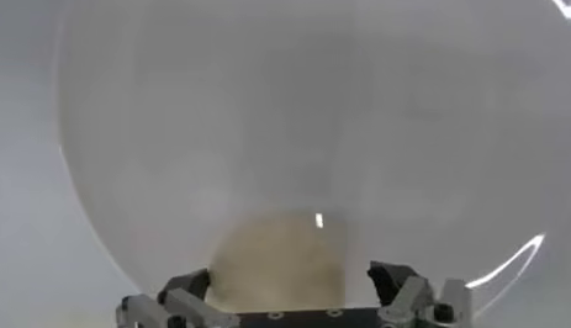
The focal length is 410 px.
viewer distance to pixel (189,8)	0.242 metres.
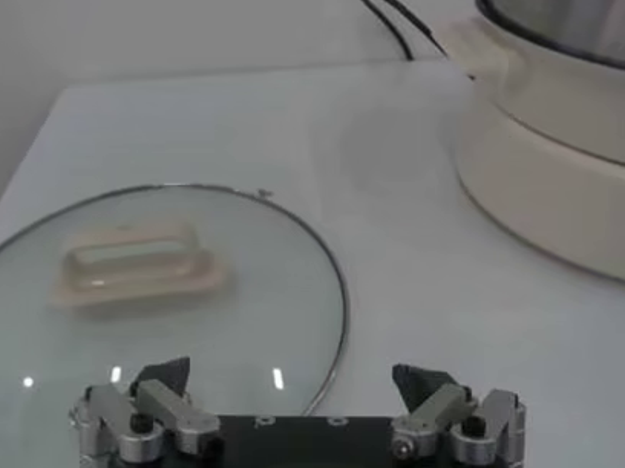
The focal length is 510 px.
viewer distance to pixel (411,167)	0.489 metres.
